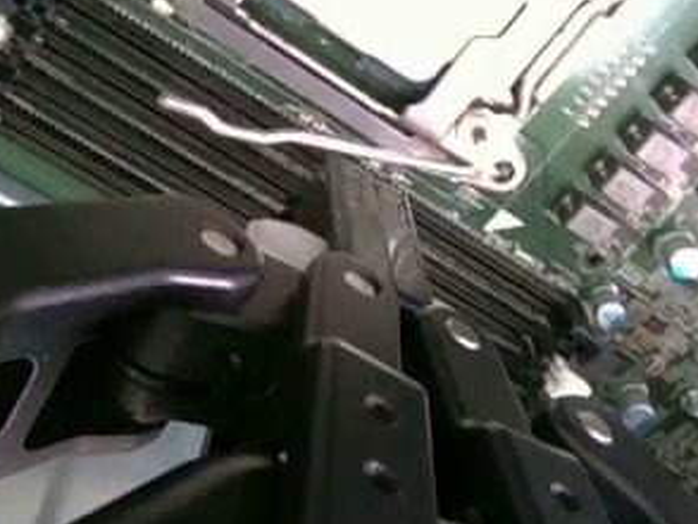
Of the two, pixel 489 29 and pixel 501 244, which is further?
pixel 501 244

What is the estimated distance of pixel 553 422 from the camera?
0.383 feet

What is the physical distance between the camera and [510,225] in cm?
21.6

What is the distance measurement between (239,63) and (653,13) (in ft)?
0.271

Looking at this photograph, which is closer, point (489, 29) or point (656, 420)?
point (489, 29)

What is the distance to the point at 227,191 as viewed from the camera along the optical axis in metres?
0.206

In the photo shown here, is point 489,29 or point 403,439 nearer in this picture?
point 403,439

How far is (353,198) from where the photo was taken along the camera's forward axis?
148 millimetres

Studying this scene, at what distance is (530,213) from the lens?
21.4 centimetres

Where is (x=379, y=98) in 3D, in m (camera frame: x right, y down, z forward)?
(0.006, -0.033, 0.196)

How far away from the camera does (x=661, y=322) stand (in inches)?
9.03

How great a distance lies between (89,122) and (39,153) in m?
0.014

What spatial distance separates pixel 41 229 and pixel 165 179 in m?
0.110

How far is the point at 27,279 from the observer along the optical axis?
0.089 m

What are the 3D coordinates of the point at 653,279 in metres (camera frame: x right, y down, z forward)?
(0.070, 0.004, 0.224)

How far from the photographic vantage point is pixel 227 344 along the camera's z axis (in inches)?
4.33

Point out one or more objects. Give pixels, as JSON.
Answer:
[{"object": "thin wire lever", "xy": [284, 136]}]

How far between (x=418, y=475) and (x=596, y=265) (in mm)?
146
